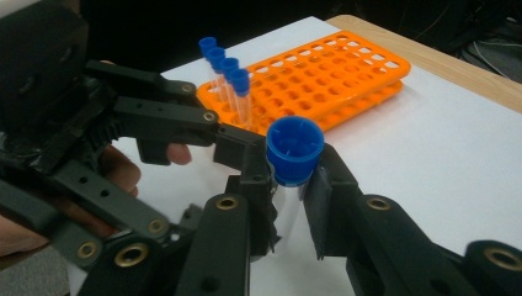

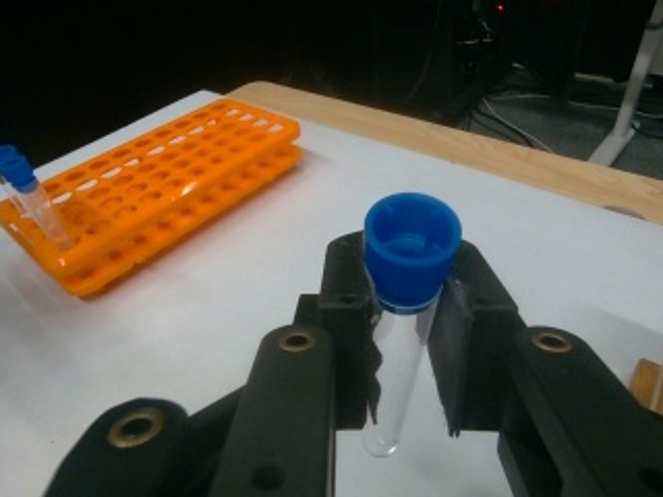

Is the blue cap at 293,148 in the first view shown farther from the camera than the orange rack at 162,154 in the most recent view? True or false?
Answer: False
